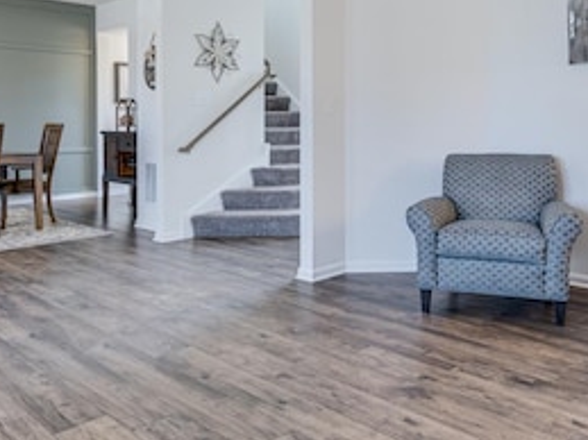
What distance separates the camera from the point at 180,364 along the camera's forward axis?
9.13 ft

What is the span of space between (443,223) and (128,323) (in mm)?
1810

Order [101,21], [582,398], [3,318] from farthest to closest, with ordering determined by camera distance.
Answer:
[101,21], [3,318], [582,398]

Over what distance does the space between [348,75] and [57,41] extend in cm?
551

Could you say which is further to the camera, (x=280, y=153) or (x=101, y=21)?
(x=101, y=21)

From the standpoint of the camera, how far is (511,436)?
6.73 ft

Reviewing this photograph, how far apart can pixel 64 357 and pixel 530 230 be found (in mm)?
2415

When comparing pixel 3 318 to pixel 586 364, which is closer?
pixel 586 364

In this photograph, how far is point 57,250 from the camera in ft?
17.2

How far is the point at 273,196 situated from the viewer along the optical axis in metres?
5.91

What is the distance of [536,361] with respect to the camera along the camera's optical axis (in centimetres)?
264

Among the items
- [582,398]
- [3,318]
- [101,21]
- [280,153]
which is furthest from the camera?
[101,21]

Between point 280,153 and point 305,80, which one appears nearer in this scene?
point 305,80

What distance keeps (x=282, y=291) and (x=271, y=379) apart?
4.24 feet

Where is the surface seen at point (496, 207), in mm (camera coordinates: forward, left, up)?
(3578, -1262, 88)

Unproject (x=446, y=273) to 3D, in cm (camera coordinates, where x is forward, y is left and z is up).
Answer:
(330, -86, -28)

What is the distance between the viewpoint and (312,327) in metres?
3.17

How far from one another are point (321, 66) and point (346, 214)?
1063 millimetres

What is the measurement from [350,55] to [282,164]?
2366 mm

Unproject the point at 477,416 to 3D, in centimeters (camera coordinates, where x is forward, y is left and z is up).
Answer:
(220, -68, -69)

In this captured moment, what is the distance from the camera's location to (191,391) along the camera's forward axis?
2514 millimetres

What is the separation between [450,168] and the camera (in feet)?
12.4

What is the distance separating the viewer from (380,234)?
4.27 metres
